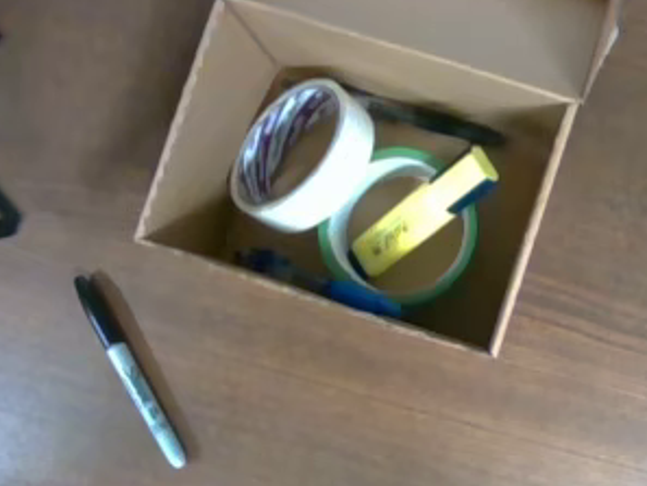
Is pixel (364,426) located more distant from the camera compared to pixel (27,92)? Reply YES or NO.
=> NO
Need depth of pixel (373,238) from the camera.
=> 425 mm
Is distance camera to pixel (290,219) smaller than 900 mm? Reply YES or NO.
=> YES
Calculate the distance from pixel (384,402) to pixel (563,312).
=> 126 mm
